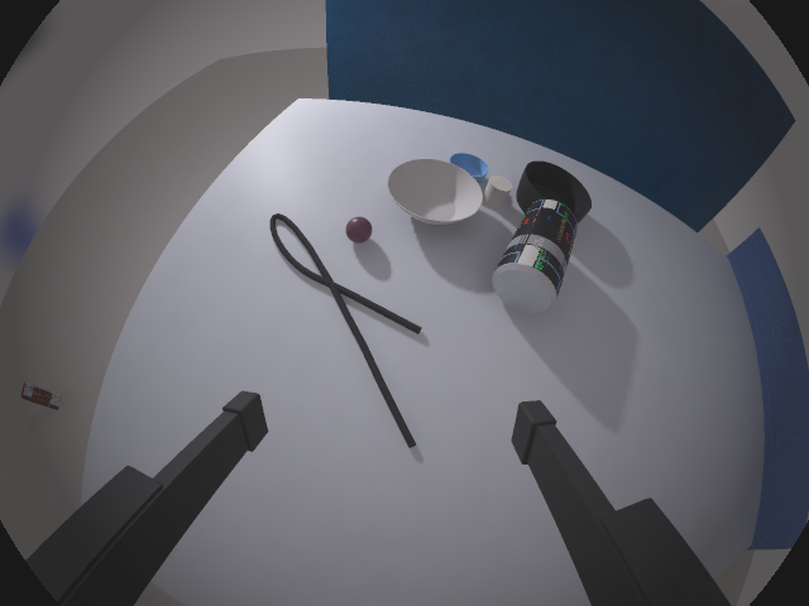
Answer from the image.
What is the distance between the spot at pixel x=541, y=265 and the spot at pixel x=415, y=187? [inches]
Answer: 7
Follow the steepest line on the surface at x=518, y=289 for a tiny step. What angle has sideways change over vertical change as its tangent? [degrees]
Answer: 0
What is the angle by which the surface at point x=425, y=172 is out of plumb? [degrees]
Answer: 38
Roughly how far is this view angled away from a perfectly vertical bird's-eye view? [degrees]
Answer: 27
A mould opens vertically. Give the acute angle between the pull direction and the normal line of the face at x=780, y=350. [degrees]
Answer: 90
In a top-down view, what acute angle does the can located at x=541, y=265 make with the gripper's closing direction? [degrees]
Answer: 58
